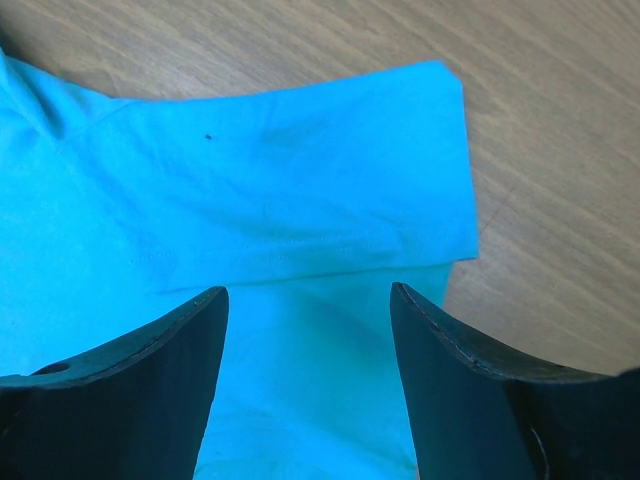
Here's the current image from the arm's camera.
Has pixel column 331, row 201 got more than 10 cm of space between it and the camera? Yes
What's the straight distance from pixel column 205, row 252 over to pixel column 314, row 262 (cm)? 5.5 cm
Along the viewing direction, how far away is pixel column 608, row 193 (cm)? 17.6 cm
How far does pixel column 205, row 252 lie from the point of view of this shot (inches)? 7.8 in
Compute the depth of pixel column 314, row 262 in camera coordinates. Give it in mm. 193 mm
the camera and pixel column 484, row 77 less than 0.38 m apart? Yes
